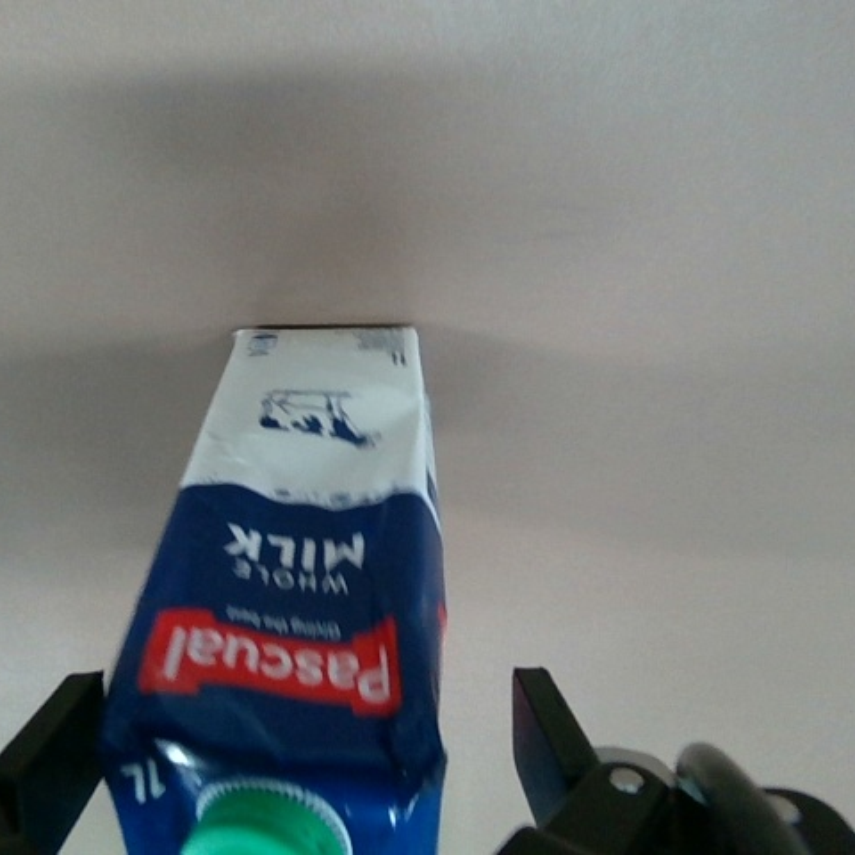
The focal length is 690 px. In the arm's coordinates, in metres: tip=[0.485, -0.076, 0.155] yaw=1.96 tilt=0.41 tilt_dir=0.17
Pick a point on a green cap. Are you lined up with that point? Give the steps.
Green cap: pixel (250, 820)
Where the gripper would land: (359, 392)
Error right in the picture: about -0.006 m
Error up in the picture: about 0.008 m (as if seen from straight overhead; perspective puts the point's pixel below the landing spot)
Picture right, in the arm's axes = (cos(yaw), sin(yaw)) = (cos(1.96), sin(1.96)) = (-0.379, 0.925)
Picture up, in the arm's axes = (-sin(yaw), cos(yaw)) = (-0.925, -0.379)
Move = error right * picture right + error up * picture up = -0.006 * (-0.379, 0.925) + 0.008 * (-0.925, -0.379) = (-0.005, -0.009) m
New position = tip + move = (0.485, -0.076) + (-0.005, -0.009) = (0.480, -0.085) m
Distance to move = sqrt((-0.005)^2 + (-0.009)^2) = 0.010 m
Lined up (within 0.02 m)? 0.010 < 0.02, so yes
